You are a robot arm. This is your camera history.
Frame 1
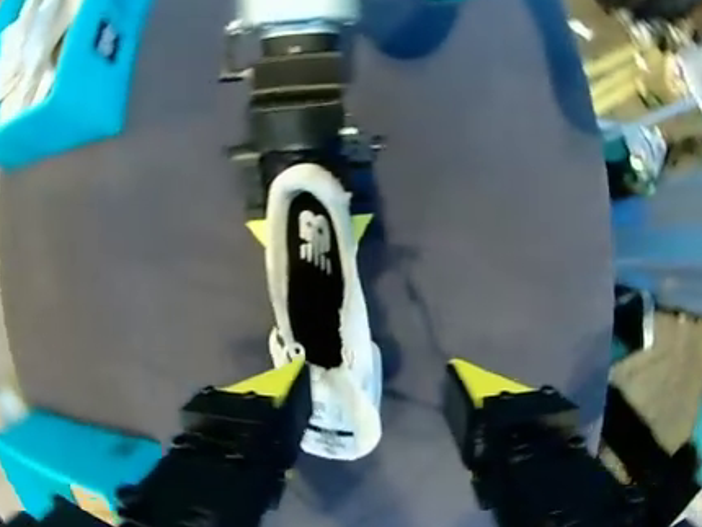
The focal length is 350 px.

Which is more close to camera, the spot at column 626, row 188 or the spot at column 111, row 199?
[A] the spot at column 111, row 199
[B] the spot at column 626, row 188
[A]
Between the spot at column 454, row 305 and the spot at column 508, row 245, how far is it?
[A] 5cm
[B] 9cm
[B]
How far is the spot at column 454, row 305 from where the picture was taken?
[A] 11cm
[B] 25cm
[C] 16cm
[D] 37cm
[D]
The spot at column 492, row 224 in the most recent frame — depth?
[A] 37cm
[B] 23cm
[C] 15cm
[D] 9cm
[A]
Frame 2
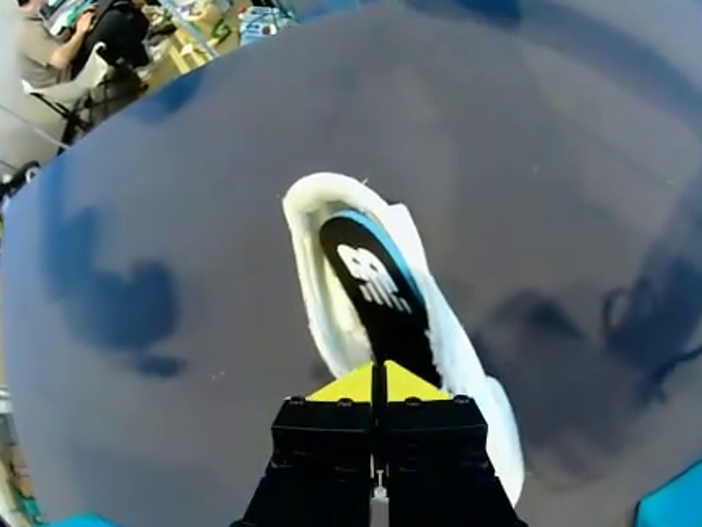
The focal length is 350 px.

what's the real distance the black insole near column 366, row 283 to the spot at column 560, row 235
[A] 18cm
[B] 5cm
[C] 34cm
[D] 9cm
[A]
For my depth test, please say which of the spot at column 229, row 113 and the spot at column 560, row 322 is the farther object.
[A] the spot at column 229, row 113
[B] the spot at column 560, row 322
[A]
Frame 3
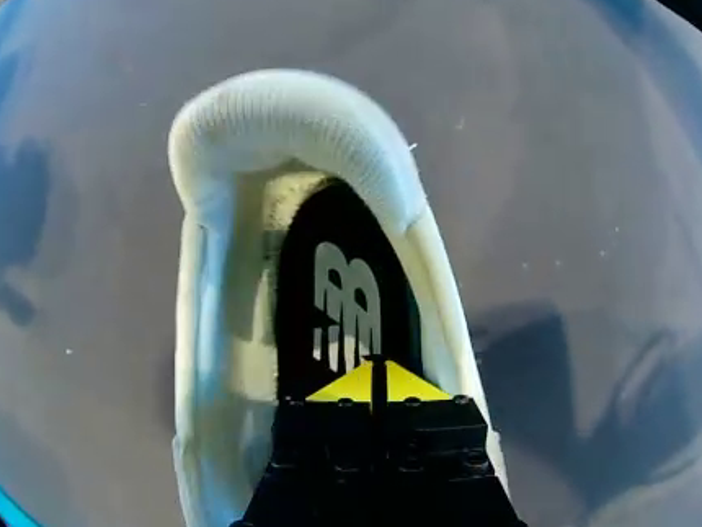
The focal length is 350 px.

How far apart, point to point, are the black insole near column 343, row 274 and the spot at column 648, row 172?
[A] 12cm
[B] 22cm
[B]
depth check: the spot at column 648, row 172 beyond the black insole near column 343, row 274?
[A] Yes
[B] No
[A]
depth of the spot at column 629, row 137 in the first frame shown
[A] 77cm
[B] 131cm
[A]
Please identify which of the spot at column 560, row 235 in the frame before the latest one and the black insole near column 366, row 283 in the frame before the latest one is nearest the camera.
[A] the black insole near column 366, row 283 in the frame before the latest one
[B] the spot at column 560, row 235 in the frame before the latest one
[A]
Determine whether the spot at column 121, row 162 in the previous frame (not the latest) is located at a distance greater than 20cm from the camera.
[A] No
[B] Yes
[B]
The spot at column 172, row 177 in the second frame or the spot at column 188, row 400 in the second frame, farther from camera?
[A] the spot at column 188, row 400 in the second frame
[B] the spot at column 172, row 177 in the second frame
[B]
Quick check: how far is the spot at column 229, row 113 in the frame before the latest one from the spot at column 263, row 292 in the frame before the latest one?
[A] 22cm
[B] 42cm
[A]
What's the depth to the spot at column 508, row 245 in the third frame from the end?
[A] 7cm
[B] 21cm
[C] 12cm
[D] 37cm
[D]
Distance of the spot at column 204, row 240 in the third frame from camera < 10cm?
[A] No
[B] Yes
[B]
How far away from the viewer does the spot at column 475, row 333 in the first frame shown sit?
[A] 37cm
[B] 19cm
[A]
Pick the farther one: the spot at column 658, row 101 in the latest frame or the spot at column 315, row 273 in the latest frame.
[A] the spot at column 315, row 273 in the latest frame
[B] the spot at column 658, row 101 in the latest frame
[B]
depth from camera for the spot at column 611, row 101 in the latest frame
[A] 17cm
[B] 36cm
[A]
